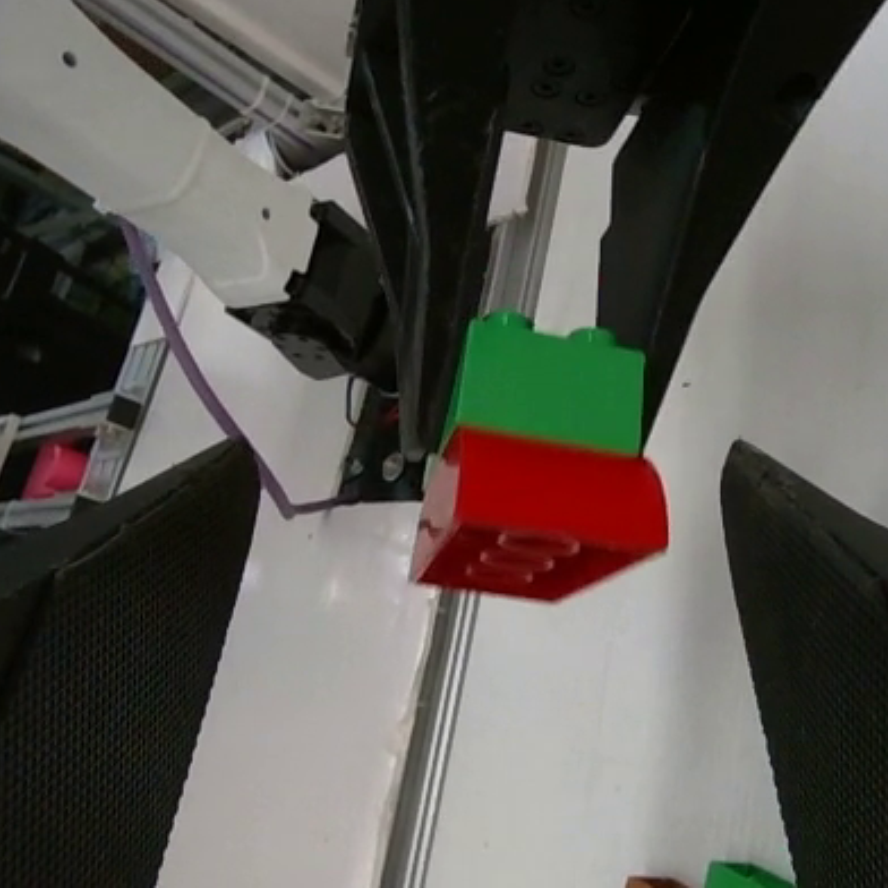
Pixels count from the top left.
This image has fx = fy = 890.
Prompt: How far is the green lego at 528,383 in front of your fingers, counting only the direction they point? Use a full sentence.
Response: The gripper's remaining advance to be level with the green lego at 528,383 is 11 mm.

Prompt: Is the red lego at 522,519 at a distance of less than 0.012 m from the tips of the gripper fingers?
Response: no

